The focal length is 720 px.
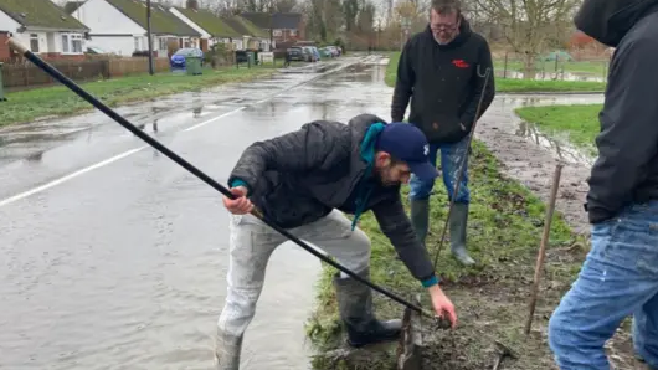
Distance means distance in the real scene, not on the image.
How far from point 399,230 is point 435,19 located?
2.25m

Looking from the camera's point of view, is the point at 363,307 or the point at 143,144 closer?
the point at 363,307

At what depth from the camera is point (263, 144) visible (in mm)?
3416

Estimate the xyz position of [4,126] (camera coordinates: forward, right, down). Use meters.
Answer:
(15.53, -7.08, -1.28)

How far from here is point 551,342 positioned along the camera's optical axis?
2.85 metres

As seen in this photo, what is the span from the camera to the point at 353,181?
3395mm

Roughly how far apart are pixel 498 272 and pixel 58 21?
156 feet

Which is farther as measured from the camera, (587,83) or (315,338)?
(587,83)

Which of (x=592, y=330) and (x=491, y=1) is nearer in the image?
(x=592, y=330)

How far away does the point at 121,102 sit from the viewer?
20.9m

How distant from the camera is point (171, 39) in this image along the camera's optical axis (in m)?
67.3

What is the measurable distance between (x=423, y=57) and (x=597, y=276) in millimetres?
3228

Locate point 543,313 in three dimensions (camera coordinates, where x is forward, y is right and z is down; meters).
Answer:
(4.70, 1.41, 0.84)

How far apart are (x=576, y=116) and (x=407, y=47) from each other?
13463 mm

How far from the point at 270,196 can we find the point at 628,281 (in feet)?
5.61

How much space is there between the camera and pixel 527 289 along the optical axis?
202 inches

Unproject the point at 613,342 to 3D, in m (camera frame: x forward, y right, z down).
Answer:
(4.25, 1.69, 0.93)

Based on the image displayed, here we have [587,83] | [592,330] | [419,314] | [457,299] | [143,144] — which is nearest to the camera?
[592,330]

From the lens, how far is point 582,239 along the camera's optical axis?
6200mm

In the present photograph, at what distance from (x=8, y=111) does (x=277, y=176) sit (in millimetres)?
16481

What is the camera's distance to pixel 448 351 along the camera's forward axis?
4137 mm

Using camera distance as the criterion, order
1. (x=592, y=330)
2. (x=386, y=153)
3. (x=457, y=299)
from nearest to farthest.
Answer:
(x=592, y=330) < (x=386, y=153) < (x=457, y=299)

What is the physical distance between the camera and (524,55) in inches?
1345
